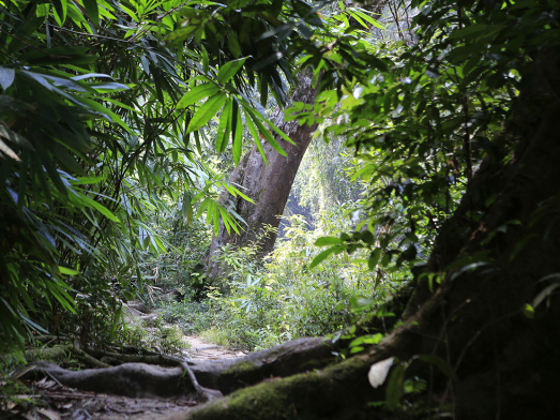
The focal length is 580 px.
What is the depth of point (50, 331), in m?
3.626
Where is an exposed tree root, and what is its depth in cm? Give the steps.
Location: (199, 372)
Edge pixels: (36, 370), (334, 359)
Span in the image = √((334 − 36)² + (370 − 359)²) = 298 px
Actual span ≈ 145.1 cm
Depth = focal length × actual span ÷ span in the image = 580 × 145.1 ÷ 298 = 282.4 cm
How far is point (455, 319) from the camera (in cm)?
180.7
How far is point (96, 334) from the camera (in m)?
3.804
